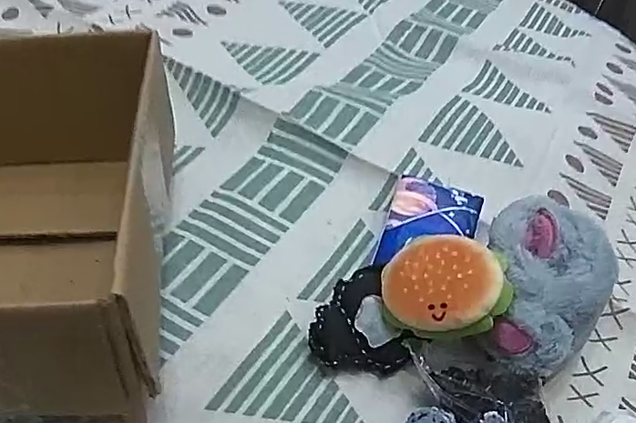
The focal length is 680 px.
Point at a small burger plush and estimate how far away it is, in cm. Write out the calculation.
Location: (445, 285)
Edges: (382, 288), (508, 283)
Apparent size = √((508 − 382)² + (288 − 283)²) = 126 px
Physical size ≈ 6.1 cm
Distance = focal length × physical size / apparent size = 680 × 6.1 / 126 = 32.9 cm
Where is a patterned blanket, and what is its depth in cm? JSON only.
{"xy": [339, 51], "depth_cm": 52.7}
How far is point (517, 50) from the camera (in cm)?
56.7
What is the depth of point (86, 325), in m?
0.23
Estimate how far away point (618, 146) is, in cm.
51.6
